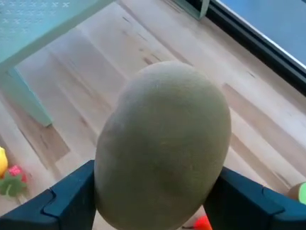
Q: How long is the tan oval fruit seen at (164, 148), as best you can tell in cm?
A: 6.3 centimeters
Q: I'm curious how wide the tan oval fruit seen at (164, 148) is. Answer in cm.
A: 4.5 centimeters
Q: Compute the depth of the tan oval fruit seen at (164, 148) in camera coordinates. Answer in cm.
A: 7.6 centimeters
